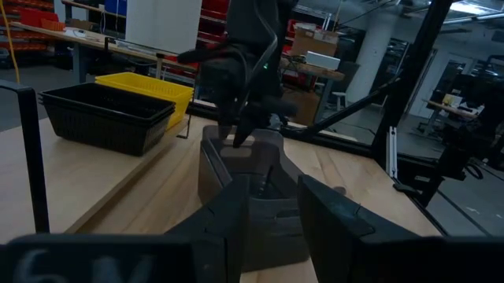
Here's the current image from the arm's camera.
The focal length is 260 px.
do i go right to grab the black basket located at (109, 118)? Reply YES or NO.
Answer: NO
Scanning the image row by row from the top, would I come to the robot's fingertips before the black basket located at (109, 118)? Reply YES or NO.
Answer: NO
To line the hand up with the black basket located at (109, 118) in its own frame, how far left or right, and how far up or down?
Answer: left: 206mm, then down: 29mm
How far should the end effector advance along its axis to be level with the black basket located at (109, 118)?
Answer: 236mm
